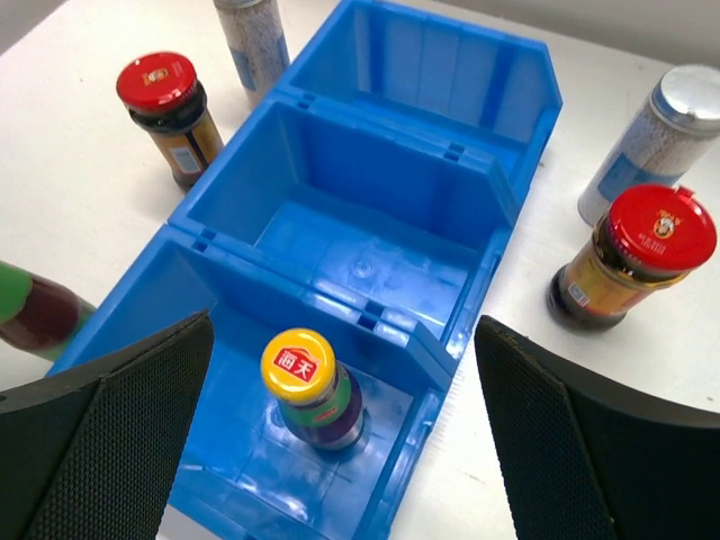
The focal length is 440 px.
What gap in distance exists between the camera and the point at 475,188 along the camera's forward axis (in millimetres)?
355

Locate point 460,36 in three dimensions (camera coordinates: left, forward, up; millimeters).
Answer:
(-96, 416, 229)

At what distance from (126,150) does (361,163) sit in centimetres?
29.9

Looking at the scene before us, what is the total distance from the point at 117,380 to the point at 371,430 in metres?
0.295

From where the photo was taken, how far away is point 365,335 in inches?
11.65

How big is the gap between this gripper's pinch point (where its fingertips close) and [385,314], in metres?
0.143

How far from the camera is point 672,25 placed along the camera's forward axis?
1.704 feet

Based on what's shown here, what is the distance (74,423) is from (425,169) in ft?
1.062

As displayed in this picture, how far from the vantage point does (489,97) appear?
0.457 metres

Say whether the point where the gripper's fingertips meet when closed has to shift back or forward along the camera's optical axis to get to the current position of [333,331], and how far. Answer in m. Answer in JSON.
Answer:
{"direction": "forward", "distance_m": 0.172}

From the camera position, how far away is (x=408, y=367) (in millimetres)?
308

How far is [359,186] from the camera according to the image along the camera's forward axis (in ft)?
1.407

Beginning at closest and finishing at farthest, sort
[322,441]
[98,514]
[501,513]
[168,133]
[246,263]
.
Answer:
[98,514] < [322,441] < [246,263] < [501,513] < [168,133]

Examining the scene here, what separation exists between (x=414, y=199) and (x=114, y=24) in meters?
0.530

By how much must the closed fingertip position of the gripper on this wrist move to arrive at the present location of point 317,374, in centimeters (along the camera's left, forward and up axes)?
(1.2, 4.3, -2.6)

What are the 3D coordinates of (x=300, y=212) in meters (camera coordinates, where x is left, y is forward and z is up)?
(0.062, 0.458, 0.067)

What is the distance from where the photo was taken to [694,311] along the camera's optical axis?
15.60 inches

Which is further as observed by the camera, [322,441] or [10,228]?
[10,228]

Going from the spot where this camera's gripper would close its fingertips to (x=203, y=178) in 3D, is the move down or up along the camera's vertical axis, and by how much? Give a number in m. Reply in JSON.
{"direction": "up", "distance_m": 0.094}

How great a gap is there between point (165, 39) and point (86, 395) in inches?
25.63

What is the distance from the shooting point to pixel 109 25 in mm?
611

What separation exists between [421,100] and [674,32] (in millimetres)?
322

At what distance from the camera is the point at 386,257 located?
432 mm

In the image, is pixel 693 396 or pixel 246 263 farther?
pixel 693 396

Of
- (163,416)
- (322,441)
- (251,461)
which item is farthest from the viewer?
(251,461)

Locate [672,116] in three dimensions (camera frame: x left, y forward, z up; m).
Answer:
(-0.224, 0.313, 0.115)

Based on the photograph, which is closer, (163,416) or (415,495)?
(163,416)
